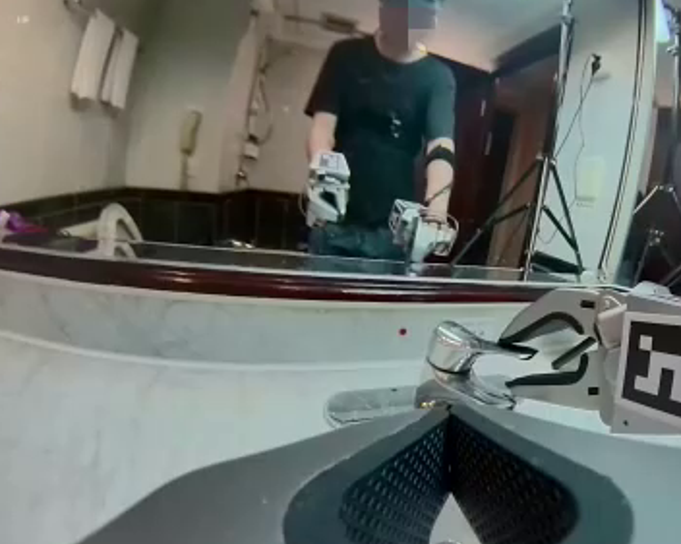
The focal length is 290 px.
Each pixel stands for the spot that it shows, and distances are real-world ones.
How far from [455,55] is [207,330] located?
2.140 m

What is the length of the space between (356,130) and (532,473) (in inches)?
41.20

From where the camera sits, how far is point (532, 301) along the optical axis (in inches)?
16.11

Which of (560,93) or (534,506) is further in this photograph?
(560,93)

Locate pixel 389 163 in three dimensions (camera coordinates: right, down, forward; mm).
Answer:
(158, -382, 984)

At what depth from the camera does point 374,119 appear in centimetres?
93.8

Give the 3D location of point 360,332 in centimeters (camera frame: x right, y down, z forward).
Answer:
(2.6, 8.2, 40.4)

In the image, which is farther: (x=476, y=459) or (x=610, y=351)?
(x=610, y=351)

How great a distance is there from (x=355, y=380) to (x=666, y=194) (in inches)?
37.80

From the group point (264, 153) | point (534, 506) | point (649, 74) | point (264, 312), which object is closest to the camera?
point (534, 506)

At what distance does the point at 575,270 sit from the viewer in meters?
0.794

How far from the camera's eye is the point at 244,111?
6.237 feet

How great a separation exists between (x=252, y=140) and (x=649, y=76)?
2322 millimetres

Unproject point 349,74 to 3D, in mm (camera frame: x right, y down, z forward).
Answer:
(-10, -666, 899)

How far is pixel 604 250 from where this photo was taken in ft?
2.241

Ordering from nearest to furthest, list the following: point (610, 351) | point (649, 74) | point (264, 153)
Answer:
point (610, 351)
point (649, 74)
point (264, 153)

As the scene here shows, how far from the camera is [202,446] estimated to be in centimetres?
27.8

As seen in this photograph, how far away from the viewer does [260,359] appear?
1.331 feet

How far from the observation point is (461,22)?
1.389m

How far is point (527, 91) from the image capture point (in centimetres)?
143.2

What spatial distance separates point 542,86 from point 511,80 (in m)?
0.255

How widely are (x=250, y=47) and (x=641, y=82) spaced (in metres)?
2.033

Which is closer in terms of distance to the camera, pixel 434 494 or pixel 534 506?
pixel 534 506
